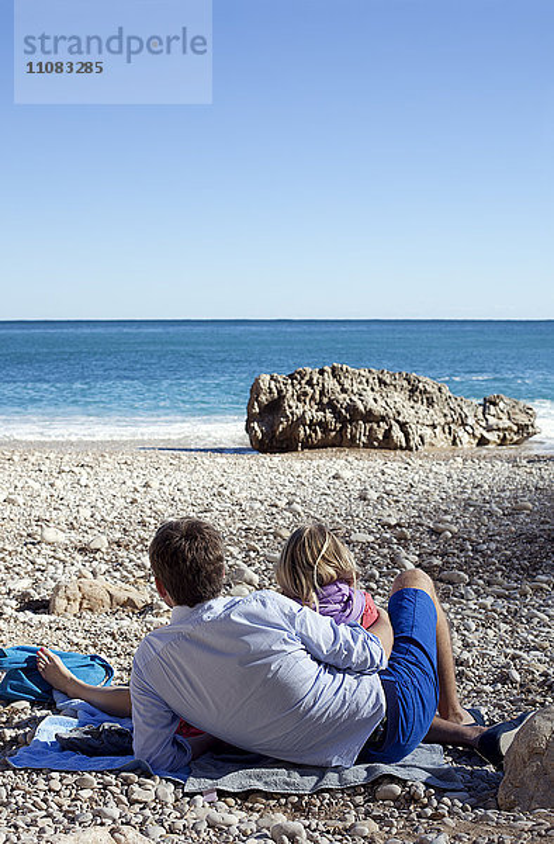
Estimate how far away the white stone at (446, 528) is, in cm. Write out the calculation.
Opposite edges: (431, 527), (457, 529)
Real span ~ 23.9 cm
Span in the image = sqrt((457 - 431)**2 + (529 - 527)**2) = 26 px
Focal length ~ 820 px
Depth = focal length * real span / span in the image = 820 * 23.9 / 26 = 753.8 cm
